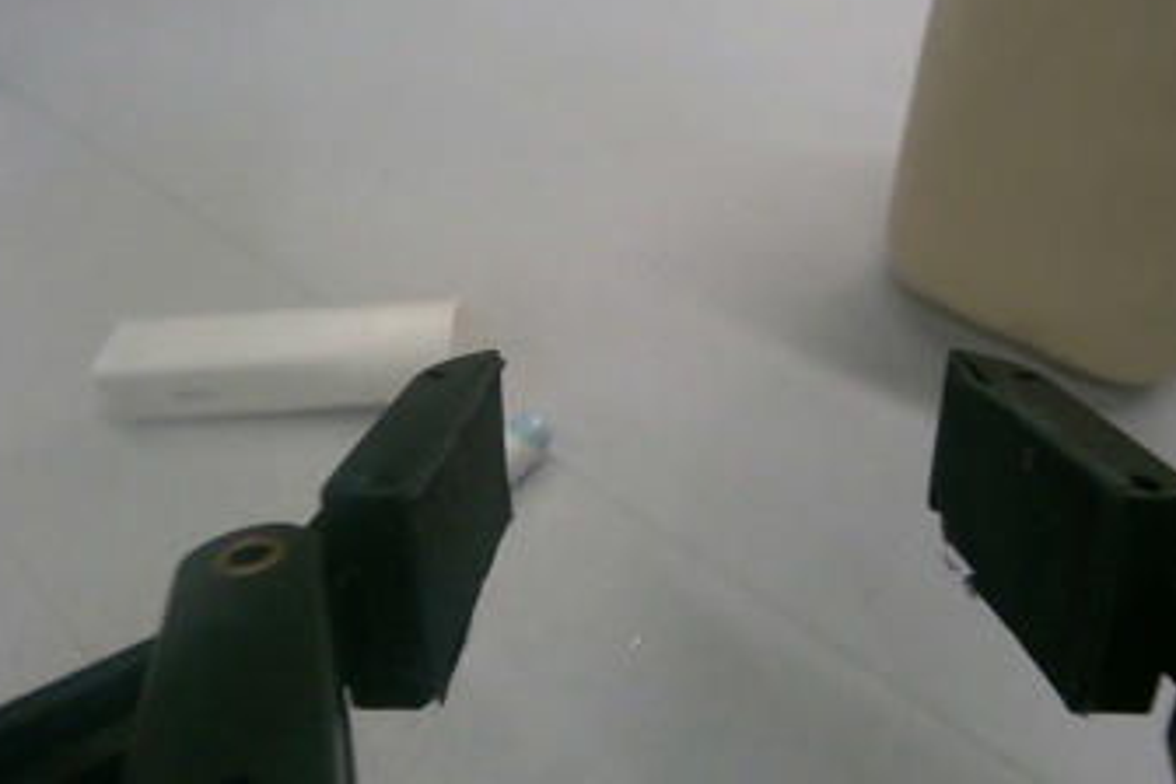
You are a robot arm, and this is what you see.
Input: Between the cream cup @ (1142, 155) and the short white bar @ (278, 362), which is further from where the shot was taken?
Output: short white bar
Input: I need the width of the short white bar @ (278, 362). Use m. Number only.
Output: 0.025
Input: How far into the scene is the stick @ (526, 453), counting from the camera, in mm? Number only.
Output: 172
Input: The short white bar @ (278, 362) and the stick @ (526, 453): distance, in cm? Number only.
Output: 6.3
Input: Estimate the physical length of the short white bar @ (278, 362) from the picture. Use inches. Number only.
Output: 3.5
